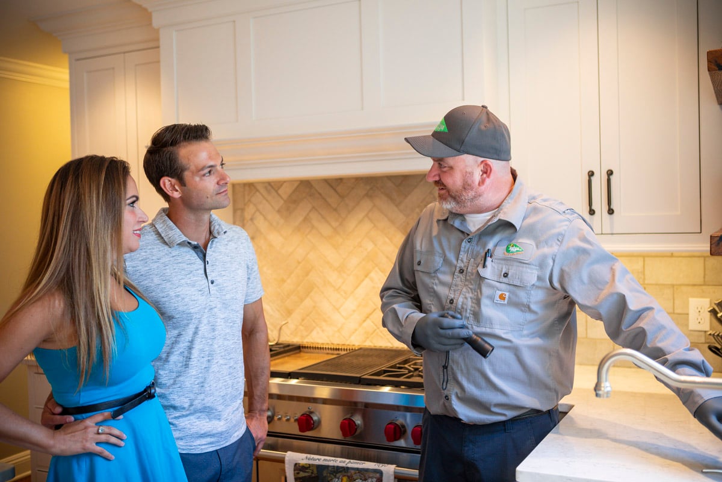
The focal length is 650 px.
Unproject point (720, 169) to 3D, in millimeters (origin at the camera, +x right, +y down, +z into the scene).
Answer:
(1192, -238, 2168)

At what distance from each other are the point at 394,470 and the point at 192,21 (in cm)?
199

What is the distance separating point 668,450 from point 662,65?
4.48ft

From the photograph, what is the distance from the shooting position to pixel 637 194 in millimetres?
2271

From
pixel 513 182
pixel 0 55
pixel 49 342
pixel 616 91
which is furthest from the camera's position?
pixel 0 55

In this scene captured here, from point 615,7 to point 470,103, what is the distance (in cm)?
59

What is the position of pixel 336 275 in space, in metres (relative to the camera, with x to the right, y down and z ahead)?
(-0.12, 0.16, 3.10)

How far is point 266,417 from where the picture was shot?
2311mm

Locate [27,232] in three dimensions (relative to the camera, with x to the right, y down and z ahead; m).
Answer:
(-2.29, -0.06, 4.50)

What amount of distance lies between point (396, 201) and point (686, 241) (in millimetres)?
1227

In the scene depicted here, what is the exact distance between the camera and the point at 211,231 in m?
2.01

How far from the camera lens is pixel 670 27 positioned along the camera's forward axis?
221 cm

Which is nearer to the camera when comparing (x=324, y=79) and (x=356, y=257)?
(x=324, y=79)

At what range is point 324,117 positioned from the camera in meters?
2.59

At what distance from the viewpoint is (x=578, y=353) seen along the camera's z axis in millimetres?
2654

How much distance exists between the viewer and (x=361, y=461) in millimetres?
2363

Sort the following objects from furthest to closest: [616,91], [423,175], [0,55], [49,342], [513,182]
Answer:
[0,55] → [423,175] → [616,91] → [513,182] → [49,342]

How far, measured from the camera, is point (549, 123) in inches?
93.4

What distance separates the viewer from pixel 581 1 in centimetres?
232

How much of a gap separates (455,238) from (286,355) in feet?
4.61

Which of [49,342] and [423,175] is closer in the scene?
[49,342]

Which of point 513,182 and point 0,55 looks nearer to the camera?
point 513,182

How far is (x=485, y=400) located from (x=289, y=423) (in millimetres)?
1059
